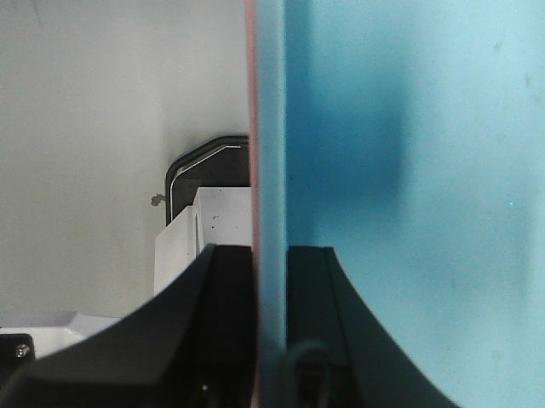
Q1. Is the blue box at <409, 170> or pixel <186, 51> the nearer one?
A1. the blue box at <409, 170>

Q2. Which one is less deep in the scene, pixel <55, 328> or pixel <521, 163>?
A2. pixel <521, 163>

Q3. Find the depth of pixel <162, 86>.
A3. 0.980 metres

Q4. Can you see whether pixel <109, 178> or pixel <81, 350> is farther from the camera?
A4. pixel <109, 178>

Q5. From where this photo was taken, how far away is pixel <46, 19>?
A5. 0.956 metres

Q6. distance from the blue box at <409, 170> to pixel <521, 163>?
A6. 0.049 metres

